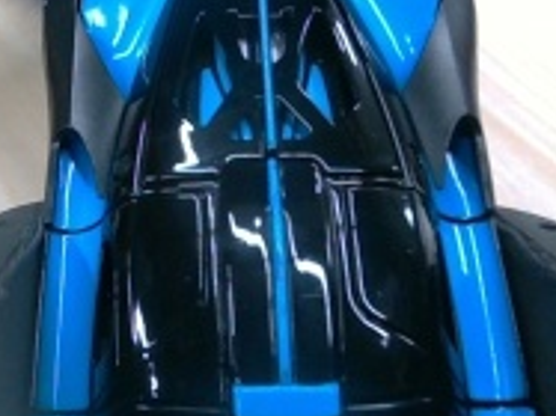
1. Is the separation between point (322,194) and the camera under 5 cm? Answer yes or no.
no
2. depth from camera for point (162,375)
approximately 7.8 cm
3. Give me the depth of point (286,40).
approximately 8.8 cm
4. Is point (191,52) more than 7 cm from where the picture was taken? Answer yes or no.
yes
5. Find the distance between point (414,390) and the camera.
approximately 8.1 cm
